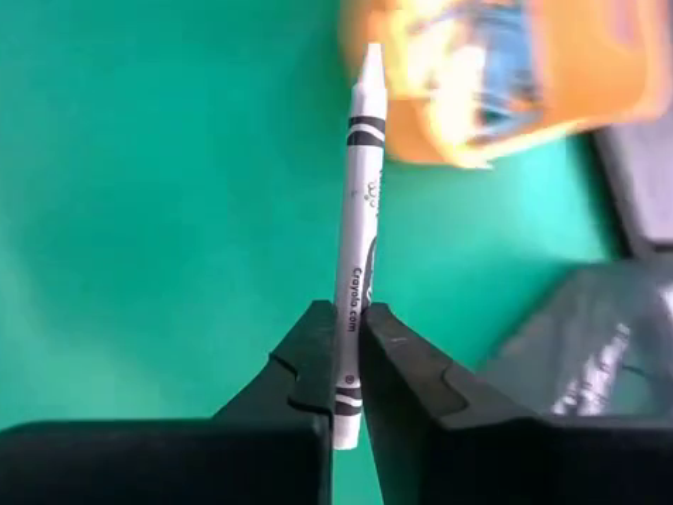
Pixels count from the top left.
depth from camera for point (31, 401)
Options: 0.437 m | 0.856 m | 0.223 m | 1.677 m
0.223 m
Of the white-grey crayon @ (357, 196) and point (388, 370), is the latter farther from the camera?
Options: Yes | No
No
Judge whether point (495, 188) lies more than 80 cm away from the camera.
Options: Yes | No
No
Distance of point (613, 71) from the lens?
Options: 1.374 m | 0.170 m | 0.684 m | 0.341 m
0.341 m
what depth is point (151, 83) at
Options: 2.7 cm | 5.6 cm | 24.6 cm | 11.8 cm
24.6 cm
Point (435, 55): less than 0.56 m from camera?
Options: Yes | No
Yes
